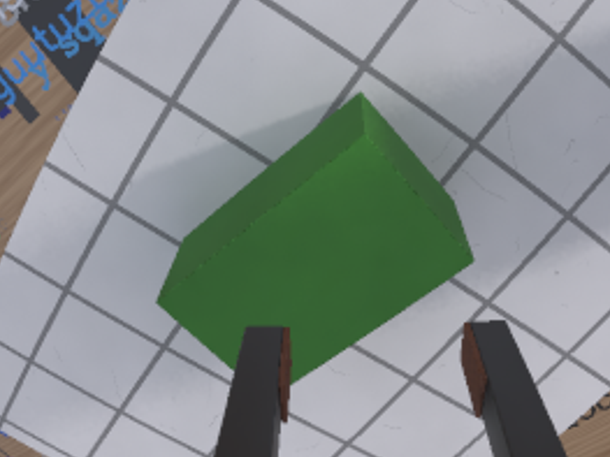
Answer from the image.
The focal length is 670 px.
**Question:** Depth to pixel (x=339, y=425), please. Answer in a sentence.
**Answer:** Seen from the camera, pixel (x=339, y=425) lies at a depth of 31.6 centimeters.

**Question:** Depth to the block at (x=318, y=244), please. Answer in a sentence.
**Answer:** Seen from the camera, the block at (x=318, y=244) lies at a depth of 21.6 centimeters.

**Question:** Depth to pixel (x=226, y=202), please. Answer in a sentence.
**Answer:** Seen from the camera, pixel (x=226, y=202) lies at a depth of 26.3 centimeters.

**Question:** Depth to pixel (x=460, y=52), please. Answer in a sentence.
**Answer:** Seen from the camera, pixel (x=460, y=52) lies at a depth of 23.2 centimeters.

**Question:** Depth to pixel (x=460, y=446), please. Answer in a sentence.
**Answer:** Seen from the camera, pixel (x=460, y=446) lies at a depth of 31.9 centimeters.

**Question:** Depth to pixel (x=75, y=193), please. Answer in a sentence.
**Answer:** Seen from the camera, pixel (x=75, y=193) lies at a depth of 26.6 centimeters.

